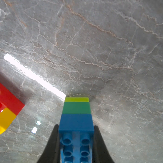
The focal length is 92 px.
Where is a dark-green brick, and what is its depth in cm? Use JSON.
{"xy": [76, 108], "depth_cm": 10.4}
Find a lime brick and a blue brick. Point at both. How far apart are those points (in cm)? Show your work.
Lime brick: at (77, 99), depth ~ 11.8 cm
Blue brick: at (76, 121), depth ~ 8.8 cm
Gap in the image plane ~ 1.4 cm
Depth gap = 11.8 - 8.8 = 3.0 cm
Total distance = sqrt(gap in the image plane**2 + depth gap**2) = sqrt(1.4**2 + 3.0**2) = 3.3 cm
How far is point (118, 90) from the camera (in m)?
0.12
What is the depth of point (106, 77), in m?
0.11
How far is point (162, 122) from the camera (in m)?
0.14
